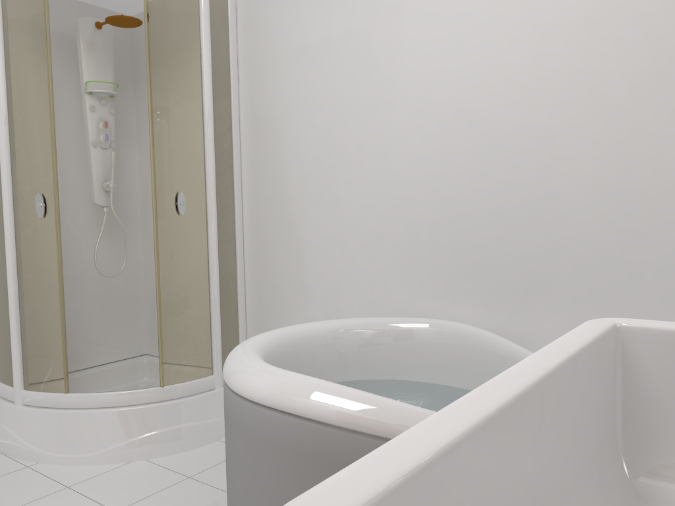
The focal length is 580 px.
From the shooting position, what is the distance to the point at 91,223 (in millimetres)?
3211

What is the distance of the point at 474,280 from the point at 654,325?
154 centimetres

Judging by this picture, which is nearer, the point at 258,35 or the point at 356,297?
the point at 356,297

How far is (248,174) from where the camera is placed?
2910 mm

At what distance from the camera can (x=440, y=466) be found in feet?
1.12

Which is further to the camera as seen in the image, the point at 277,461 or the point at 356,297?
the point at 356,297

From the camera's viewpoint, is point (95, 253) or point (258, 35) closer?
point (258, 35)

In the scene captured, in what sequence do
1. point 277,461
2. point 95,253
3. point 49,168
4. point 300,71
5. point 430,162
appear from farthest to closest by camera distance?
point 95,253, point 300,71, point 49,168, point 430,162, point 277,461

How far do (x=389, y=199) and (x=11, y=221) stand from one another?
64.6 inches

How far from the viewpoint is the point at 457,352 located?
6.93 feet

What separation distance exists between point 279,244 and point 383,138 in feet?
2.46

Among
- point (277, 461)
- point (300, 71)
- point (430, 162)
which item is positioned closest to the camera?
point (277, 461)

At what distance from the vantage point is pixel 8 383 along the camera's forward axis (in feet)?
8.76

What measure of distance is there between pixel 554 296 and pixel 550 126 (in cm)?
59

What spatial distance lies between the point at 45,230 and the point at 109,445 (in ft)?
3.17

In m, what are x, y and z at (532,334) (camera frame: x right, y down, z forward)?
(0.70, 0.29, 2.10)

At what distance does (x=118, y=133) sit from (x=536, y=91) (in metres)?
2.34

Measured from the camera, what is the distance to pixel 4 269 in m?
2.62

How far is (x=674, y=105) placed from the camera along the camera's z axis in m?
1.79

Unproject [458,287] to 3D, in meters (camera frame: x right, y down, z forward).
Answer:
(0.47, 0.13, 2.26)

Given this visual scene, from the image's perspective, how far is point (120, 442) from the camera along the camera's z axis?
8.32 feet

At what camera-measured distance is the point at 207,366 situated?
9.05 ft

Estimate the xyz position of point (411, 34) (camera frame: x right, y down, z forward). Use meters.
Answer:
(0.29, -0.86, 2.31)
